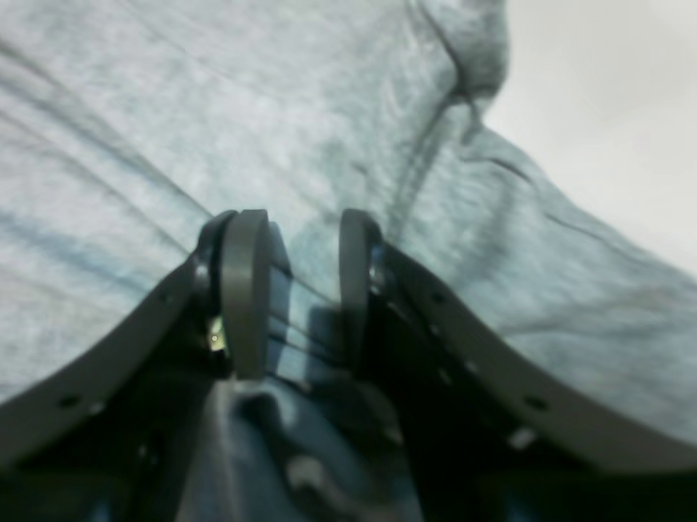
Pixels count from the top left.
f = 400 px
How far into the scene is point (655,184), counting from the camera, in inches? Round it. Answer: 4 inches from the camera.
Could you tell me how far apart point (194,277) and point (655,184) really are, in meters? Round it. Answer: I get 0.12 meters.
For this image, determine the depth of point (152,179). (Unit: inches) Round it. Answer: Close to 5 inches.
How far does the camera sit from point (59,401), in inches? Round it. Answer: Depth: 2 inches.
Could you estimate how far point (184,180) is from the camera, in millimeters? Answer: That's 122 millimeters.
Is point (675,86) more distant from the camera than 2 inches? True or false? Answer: true
